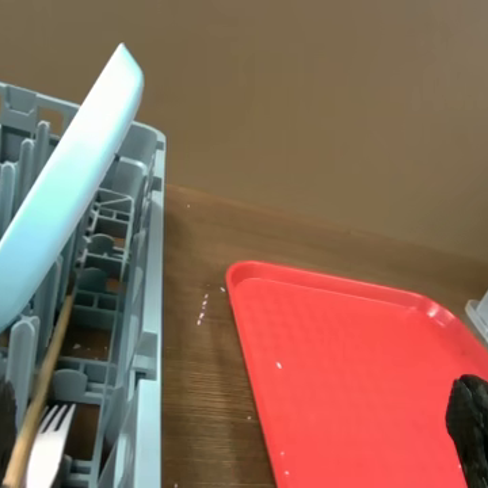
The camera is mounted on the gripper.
(1) I need to line up with the red tray @ (359, 350). How far sideways? Give it in centimetres. Just the number. Count right as positive.
Solution: 12.2
(2) How much more forward travel do the fingers need to be level with the red tray @ (359, 350)? Give it in centimetres. Just the number.
Solution: 26.5
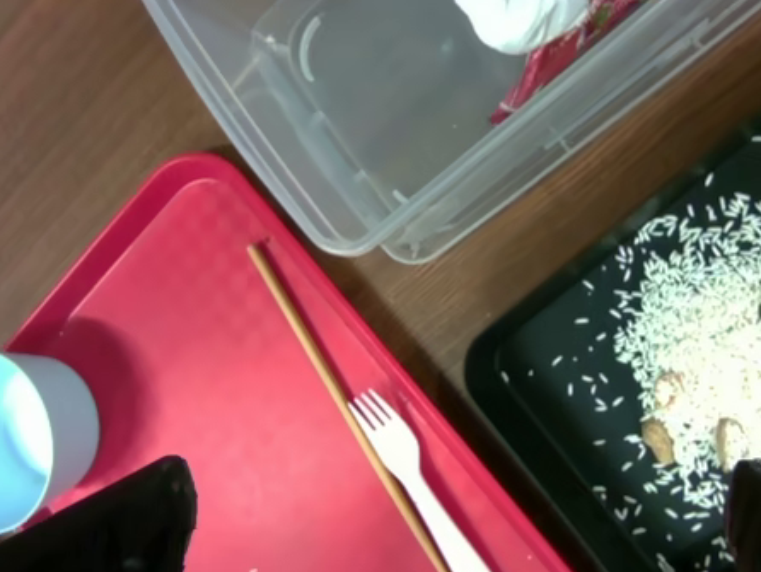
(3) I need to line up with the chopstick @ (265, 268). How far sideways? Give it in centimetres. Just the number. Positive means right.
Solution: -12.6
(4) How much more forward travel do the fingers need to be level with the chopstick @ (265, 268)? Give it in centimetres. Just the number.
Solution: 25.3
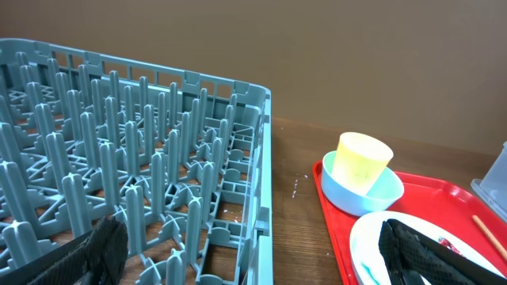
(5) I need to line up with the pale round plate @ (370, 270). How far sideways? Give it in centimetres. Just the number. Count right as positive.
Solution: 12.5
(6) How much more forward travel do the fingers need to be level with the pale round plate @ (370, 270)? Give it in centimetres. Just the number.
Solution: 11.5
